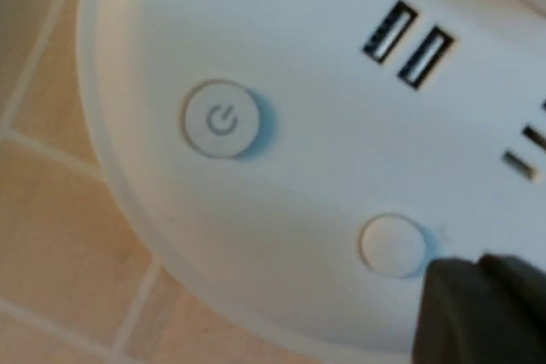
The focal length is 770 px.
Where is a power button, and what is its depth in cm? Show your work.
Location: (220, 109)
Edges: (222, 80), (222, 158)
Size in the image = 158 − 80 = 78 px
Physical size ≈ 1.5 cm
Distance from the camera = focal length × physical size ÷ size in the image = 770 × 1.5 ÷ 78 = 14.8 cm
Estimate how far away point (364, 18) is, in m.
0.155
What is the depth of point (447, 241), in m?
0.156
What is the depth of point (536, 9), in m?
0.153
